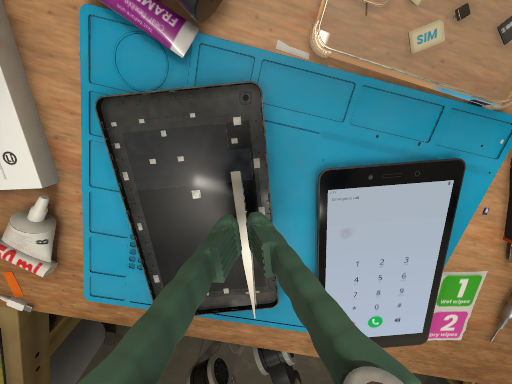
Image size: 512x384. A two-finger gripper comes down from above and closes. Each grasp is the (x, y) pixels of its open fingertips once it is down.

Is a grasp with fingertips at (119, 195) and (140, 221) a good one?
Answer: No

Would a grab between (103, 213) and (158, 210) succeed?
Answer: Yes

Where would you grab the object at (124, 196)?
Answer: [[117, 212], [144, 210]]

